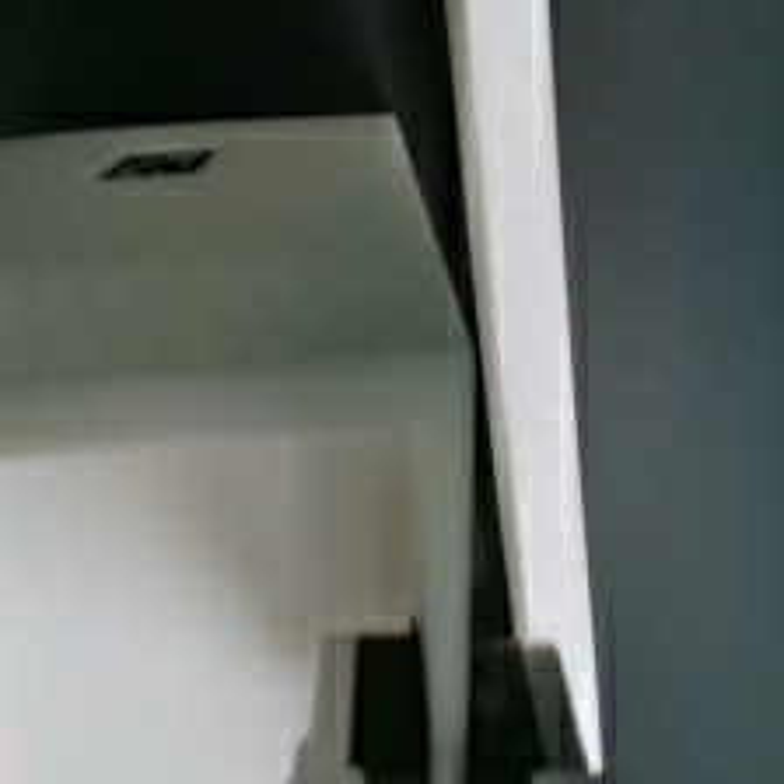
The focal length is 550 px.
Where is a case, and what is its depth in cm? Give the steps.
Position in the image: (519, 351)
Edges: (489, 387), (573, 381)
Size in the image = sqrt((573 - 489)^2 + (387 - 381)^2) = 84 px
Actual size: about 2.5 cm
Distance = focal length * actual size / size in the image = 550 * 2.5 / 84 = 16.4 cm
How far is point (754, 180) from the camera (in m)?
0.186
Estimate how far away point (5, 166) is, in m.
0.092
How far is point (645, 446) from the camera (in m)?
0.202
